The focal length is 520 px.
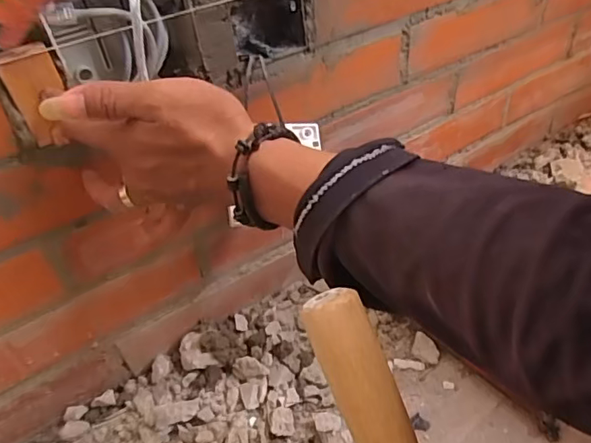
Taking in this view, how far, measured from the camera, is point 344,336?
9.52 inches

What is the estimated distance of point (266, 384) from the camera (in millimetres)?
526

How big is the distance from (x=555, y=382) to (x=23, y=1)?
34.0 centimetres

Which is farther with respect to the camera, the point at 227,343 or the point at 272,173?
the point at 227,343

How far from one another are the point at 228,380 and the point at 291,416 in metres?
0.079

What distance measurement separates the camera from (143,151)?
0.327 meters

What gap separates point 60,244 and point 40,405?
180 mm

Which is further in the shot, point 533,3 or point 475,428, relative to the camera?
point 533,3

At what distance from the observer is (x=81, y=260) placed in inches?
18.38

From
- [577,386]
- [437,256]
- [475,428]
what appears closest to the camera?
[577,386]

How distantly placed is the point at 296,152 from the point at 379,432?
157 mm

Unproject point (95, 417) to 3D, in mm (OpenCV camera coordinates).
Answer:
(-201, 201, 541)

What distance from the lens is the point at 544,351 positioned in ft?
0.650

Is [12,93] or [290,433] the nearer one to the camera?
[12,93]

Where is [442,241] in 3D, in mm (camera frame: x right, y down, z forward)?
(67, 9, 231)

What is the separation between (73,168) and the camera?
416mm

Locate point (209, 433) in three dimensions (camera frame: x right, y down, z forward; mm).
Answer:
(-82, 205, 500)

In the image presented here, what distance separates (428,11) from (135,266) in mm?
392

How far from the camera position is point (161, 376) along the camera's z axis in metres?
0.556

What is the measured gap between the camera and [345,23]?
498 mm

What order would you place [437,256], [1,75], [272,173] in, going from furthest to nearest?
[1,75] → [272,173] → [437,256]

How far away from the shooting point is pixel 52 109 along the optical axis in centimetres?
31.3

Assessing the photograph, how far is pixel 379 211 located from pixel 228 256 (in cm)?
32.8
